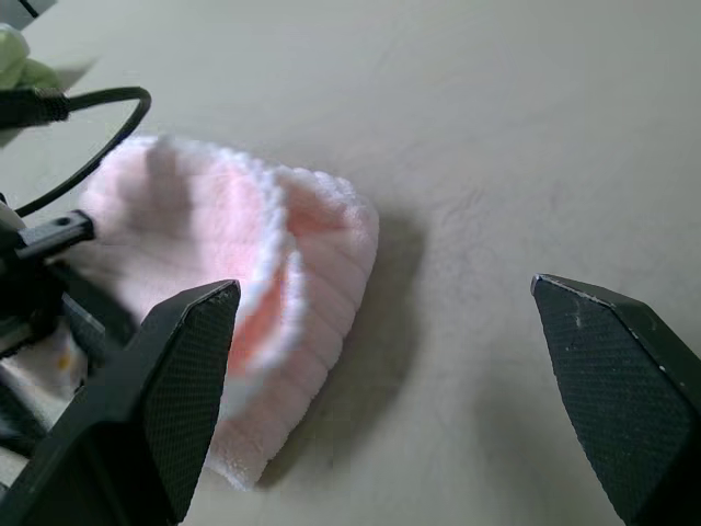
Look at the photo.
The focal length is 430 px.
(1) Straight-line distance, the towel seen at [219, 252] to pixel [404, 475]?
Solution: approx 10.5 centimetres
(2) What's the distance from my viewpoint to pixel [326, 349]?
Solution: 15.2 centimetres.
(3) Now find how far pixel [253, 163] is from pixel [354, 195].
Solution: It comes to 4.1 centimetres.
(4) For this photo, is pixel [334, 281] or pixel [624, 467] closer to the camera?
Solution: It's pixel [624, 467].
